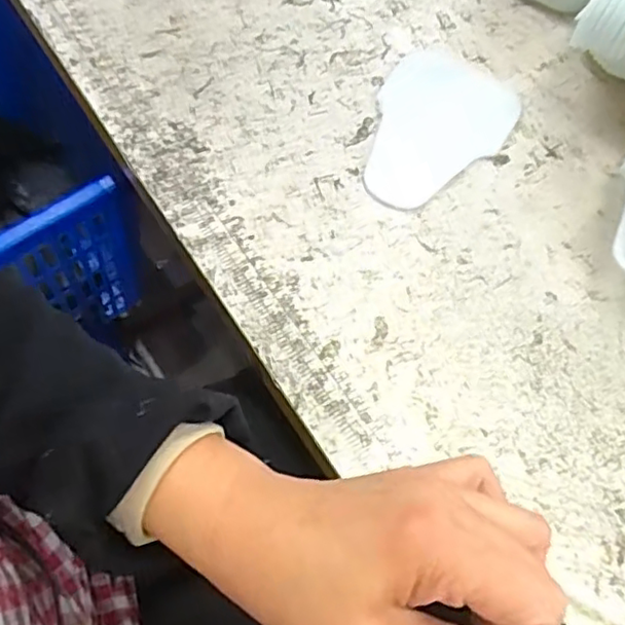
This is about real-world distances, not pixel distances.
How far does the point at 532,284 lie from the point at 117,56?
1.329 feet

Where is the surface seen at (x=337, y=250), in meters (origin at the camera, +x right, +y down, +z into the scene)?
(0.019, -0.049, 0.501)

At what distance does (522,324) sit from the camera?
1.607ft

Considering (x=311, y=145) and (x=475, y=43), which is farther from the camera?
(x=475, y=43)

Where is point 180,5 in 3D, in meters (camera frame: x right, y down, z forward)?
(-0.126, -0.292, 0.592)

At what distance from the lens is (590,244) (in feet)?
1.715

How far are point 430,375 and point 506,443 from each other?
6.5 centimetres

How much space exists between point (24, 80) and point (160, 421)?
0.894 meters

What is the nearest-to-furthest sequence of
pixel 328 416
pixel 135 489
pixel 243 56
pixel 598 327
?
pixel 135 489 < pixel 328 416 < pixel 598 327 < pixel 243 56

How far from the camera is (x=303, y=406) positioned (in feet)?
1.474

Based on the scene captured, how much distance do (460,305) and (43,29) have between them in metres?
0.443

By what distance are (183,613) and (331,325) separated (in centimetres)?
23.9

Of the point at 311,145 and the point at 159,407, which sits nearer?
the point at 159,407

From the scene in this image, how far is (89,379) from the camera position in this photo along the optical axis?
11.26 inches

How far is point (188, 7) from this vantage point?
0.593 m

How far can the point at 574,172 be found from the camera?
55.2 cm

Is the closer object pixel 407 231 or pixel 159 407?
pixel 159 407

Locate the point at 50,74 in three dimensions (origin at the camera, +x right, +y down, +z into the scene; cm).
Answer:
(-40.2, -36.5, 95.3)

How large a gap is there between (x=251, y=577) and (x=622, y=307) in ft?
1.220

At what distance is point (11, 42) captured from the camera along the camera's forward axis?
0.921m

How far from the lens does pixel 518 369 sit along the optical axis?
1.559 feet

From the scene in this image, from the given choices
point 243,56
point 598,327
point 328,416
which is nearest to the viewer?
point 328,416

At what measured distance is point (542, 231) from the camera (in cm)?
52.3
